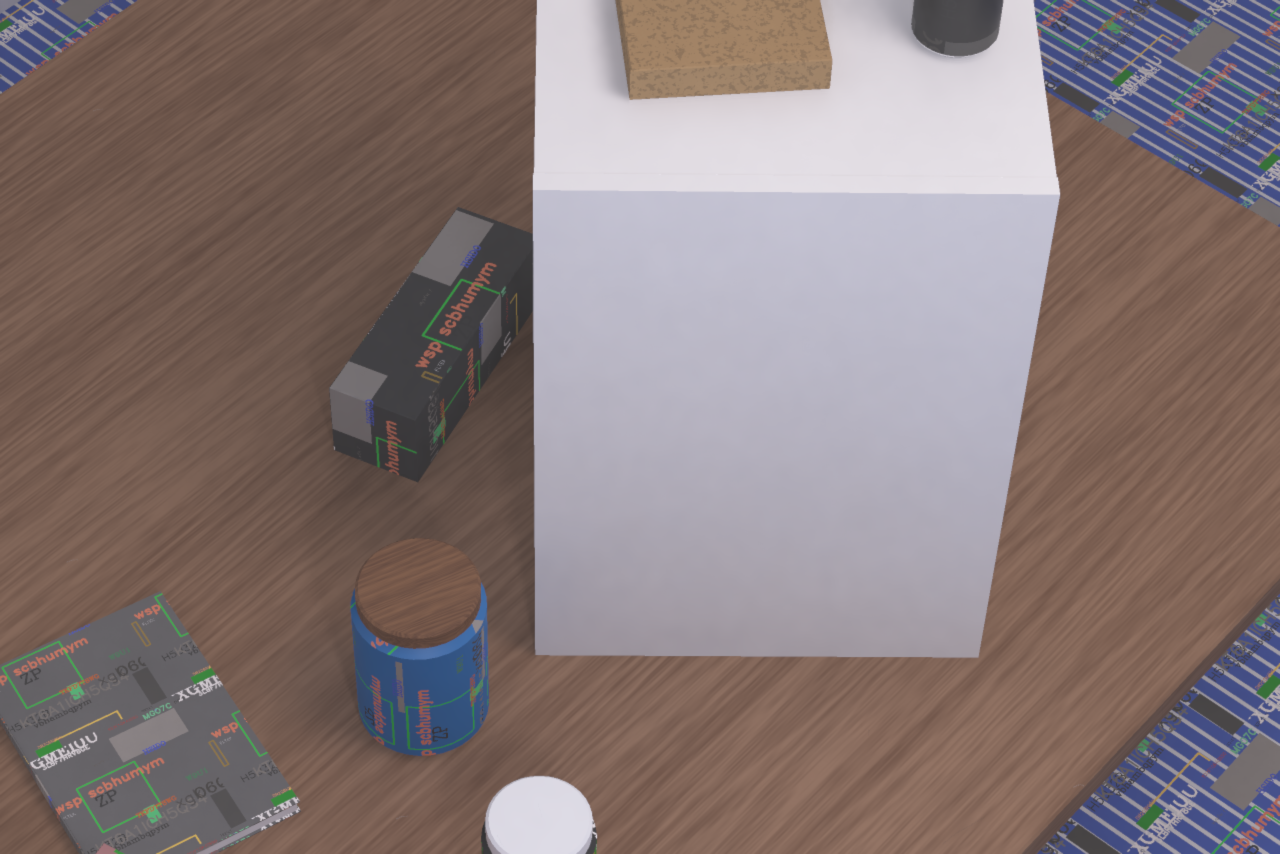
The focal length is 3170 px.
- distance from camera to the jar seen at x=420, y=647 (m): 2.0
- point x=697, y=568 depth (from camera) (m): 2.1
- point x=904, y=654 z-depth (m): 2.2
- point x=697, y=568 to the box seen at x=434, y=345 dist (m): 0.3
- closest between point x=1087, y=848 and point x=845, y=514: point x=845, y=514
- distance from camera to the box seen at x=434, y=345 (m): 2.3
